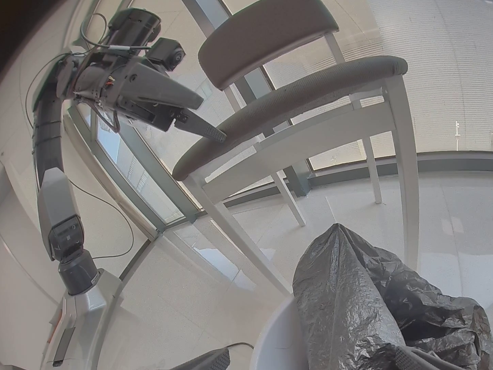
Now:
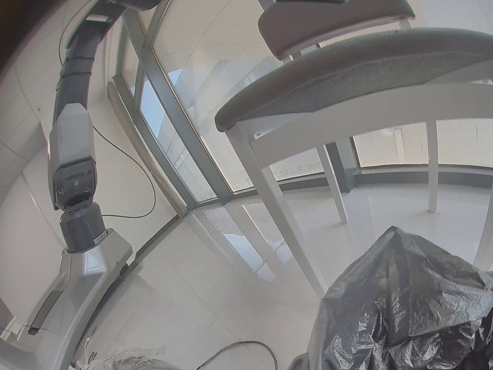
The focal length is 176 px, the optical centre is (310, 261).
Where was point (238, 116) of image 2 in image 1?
[189, 172]
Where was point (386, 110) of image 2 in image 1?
[293, 150]
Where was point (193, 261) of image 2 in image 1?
[172, 283]
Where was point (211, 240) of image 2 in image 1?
[185, 259]
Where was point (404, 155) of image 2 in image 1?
[350, 153]
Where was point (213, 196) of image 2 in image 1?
[181, 216]
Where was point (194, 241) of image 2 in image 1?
[170, 263]
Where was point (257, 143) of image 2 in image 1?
[208, 187]
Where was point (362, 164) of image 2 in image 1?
[314, 167]
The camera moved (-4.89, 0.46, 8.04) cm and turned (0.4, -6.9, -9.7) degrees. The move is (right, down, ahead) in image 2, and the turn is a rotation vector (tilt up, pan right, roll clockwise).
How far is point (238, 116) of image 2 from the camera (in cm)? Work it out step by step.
Same point in image 1: (189, 172)
Lens distortion: too large to triangulate
Depth by eye ~ 16.0 cm
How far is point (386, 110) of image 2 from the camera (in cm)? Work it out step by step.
Same point in image 1: (293, 150)
Lens distortion: too large to triangulate
Depth by eye ~ 13.8 cm
